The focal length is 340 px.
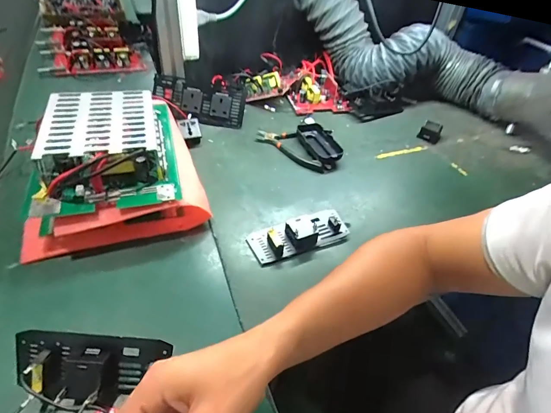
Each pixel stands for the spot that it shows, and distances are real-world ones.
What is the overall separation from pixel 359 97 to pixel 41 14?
3.041 ft

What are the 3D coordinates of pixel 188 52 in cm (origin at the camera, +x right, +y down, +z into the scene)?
(-16.5, -29.2, 64.2)

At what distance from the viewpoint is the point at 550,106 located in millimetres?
662

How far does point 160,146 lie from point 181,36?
0.267 m

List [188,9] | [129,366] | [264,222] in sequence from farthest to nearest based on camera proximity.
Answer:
1. [188,9]
2. [264,222]
3. [129,366]

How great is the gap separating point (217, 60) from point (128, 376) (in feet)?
2.139

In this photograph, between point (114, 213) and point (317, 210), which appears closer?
point (114, 213)

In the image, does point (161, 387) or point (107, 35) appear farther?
point (107, 35)

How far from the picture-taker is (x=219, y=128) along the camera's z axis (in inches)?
26.46

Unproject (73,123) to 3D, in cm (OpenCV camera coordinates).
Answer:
(-26.5, -10.9, 44.3)

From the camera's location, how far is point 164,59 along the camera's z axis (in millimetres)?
655

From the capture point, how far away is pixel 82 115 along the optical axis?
1.509 ft

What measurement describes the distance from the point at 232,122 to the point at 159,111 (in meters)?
0.150

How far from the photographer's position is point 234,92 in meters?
0.656

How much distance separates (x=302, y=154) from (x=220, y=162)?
148 mm

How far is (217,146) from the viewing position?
0.625 m

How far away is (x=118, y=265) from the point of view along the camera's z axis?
422 millimetres

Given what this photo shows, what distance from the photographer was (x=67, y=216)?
407mm

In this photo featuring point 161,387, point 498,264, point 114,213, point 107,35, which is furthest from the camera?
point 107,35

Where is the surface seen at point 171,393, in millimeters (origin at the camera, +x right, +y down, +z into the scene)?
(-68, 122, 220)

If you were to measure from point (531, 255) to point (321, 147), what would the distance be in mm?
404

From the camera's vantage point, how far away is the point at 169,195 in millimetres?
441

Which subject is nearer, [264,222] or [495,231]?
[495,231]
